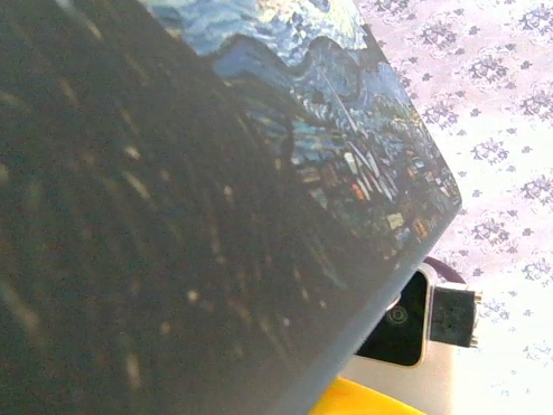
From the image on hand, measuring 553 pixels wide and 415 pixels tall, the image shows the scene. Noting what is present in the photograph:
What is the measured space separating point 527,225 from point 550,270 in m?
0.069

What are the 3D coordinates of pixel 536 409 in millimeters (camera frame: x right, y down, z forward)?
(377, 293, 627)

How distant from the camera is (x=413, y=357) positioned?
18.1 cm

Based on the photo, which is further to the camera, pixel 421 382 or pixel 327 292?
pixel 421 382

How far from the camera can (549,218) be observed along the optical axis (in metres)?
0.620

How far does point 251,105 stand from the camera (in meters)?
0.064

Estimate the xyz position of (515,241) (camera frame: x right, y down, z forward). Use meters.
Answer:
(0.343, 0.048, 0.634)

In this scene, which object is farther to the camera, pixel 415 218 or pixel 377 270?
pixel 415 218

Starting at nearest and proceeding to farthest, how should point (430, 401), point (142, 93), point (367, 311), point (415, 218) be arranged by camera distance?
1. point (142, 93)
2. point (367, 311)
3. point (415, 218)
4. point (430, 401)

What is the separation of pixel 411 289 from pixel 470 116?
0.543 meters

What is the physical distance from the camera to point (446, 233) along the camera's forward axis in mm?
662

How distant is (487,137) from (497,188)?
0.076 meters

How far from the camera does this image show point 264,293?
55 mm

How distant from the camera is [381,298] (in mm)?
76

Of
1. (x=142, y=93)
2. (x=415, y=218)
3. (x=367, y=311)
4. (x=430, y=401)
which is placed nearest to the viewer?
(x=142, y=93)

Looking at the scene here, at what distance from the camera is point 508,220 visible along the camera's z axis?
636mm

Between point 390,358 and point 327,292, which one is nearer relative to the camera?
point 327,292

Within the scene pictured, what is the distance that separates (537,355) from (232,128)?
719 mm

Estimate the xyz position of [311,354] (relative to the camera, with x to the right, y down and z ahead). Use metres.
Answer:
(0.005, 0.020, 0.058)

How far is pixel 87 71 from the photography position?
0.150 feet

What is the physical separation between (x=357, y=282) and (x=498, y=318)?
2.188 ft

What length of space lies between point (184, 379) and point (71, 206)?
21mm

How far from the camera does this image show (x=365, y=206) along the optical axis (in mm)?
81
